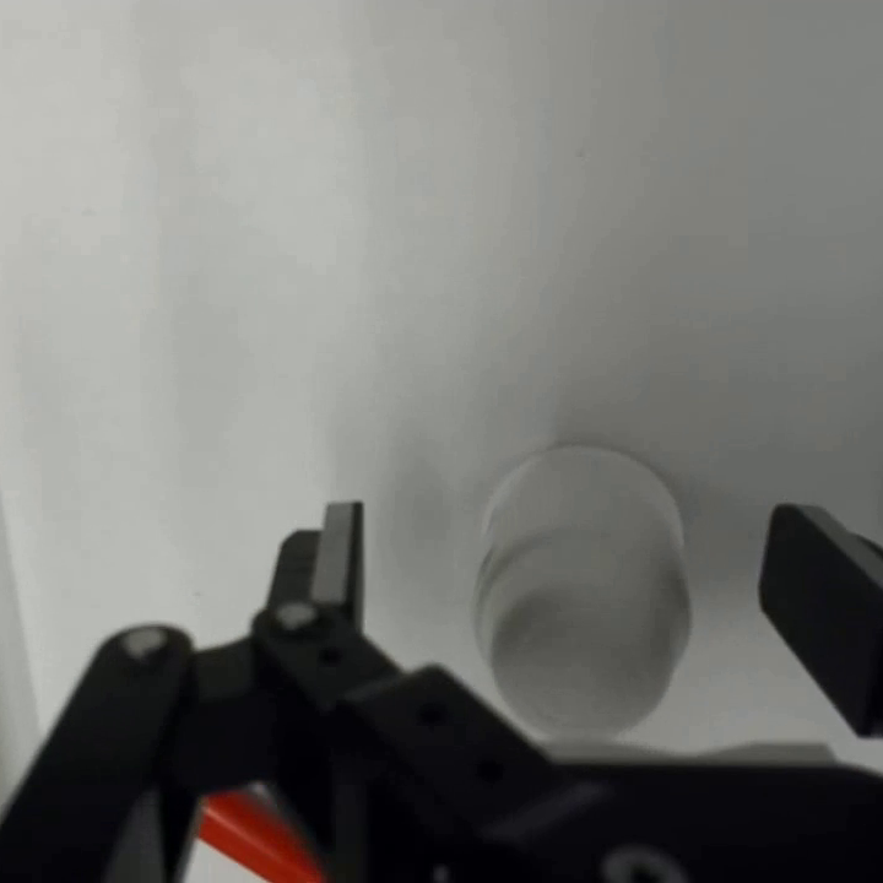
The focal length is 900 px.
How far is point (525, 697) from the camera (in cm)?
13.7
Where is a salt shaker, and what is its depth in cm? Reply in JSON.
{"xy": [585, 602], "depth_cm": 13.3}
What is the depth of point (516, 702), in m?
0.139
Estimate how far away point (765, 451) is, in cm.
19.9
